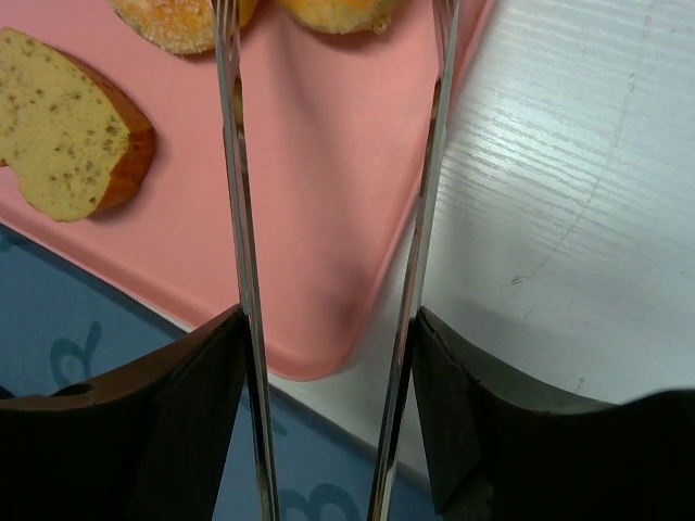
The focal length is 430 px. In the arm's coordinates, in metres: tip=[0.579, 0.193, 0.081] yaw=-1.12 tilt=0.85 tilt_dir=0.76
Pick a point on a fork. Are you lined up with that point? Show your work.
Fork: pixel (420, 233)
Going straight down, the gripper lands at: (368, 294)
Gap right in the image ≈ 0.022 m
Gap up in the image ≈ 0.028 m
Image right, in the arm's axes = (cos(yaw), sin(yaw)) = (cos(-1.12), sin(-1.12)) = (0.436, -0.900)
Image up, in the arm's axes = (-sin(yaw), cos(yaw)) = (0.900, 0.436)
Move = gap right × image right + gap up × image up = 0.022 × (0.436, -0.900) + 0.028 × (0.900, 0.436) = (0.035, -0.008) m
Goal = tip + move = (0.579, 0.193) + (0.035, -0.008) = (0.614, 0.185) m
Length of the move = √(0.035² + (-0.008)²) = 0.036 m
Lined up (within 0.02 m)? 0.036 ≥ 0.02, so no
